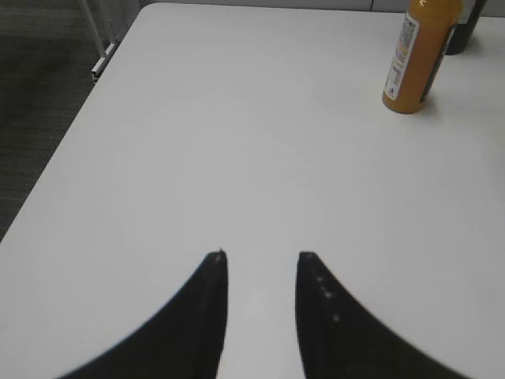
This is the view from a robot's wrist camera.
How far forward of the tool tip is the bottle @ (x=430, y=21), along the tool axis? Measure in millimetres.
338
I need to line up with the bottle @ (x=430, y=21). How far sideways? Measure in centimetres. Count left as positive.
-18
